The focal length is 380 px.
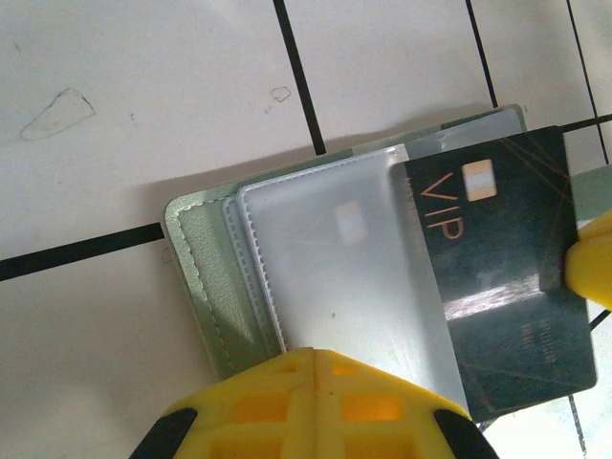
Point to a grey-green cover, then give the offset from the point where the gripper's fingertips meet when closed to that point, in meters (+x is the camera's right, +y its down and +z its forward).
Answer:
(206, 277), offset (-0.024, -0.023, -0.005)

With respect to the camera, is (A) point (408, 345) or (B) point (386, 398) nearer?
(B) point (386, 398)

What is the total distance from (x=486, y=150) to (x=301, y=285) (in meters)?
0.065

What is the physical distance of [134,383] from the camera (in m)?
0.083

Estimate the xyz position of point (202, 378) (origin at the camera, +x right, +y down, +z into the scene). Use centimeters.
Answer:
(-2.4, 3.5, 9.0)

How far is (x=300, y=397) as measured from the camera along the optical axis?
69mm

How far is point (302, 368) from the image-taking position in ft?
0.263

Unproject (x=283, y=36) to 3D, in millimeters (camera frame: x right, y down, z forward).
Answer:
(-6, -59, 113)

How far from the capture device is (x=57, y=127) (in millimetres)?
81

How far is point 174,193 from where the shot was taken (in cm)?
9.2

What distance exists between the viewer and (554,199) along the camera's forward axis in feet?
0.359

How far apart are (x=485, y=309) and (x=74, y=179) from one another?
0.373ft

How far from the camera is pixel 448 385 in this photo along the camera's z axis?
0.114 metres

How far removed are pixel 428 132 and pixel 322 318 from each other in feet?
0.238

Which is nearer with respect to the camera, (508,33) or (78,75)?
(78,75)

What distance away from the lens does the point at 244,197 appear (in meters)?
0.088

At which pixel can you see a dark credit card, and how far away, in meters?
(498,286), 0.112 meters

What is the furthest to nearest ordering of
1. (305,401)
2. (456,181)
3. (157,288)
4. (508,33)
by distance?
(508,33)
(456,181)
(157,288)
(305,401)
